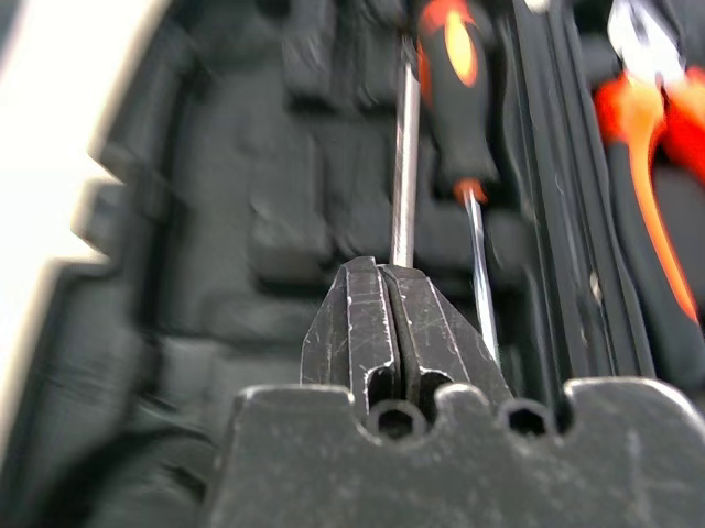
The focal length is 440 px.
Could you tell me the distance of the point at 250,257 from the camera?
0.130 meters

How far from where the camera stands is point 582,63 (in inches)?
5.68

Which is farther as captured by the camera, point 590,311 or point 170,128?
point 170,128

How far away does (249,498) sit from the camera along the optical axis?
0.041 metres

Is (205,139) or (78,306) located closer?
(78,306)

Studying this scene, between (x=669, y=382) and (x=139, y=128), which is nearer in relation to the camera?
(x=669, y=382)

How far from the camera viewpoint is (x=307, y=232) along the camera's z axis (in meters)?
0.126

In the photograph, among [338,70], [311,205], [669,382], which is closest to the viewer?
[669,382]

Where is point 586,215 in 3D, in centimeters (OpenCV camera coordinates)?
(6.5, -1.2, 12.0)

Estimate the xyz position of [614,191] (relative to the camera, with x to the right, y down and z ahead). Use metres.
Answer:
(0.075, -0.019, 0.123)

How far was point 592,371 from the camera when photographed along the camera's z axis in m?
0.104

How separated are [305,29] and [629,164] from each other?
4.76 inches

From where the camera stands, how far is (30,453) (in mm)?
102

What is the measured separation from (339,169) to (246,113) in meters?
0.047

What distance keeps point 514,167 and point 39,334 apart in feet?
0.464

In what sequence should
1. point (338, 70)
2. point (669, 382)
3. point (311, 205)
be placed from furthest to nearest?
point (338, 70) → point (311, 205) → point (669, 382)

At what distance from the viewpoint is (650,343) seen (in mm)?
108

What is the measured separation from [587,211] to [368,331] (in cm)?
8.6

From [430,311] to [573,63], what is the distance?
0.391ft

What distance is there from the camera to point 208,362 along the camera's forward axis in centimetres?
11.7

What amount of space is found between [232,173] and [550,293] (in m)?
0.107

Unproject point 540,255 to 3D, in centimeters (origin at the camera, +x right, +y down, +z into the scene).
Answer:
(5.3, -0.1, 12.1)

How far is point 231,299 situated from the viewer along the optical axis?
0.423 feet
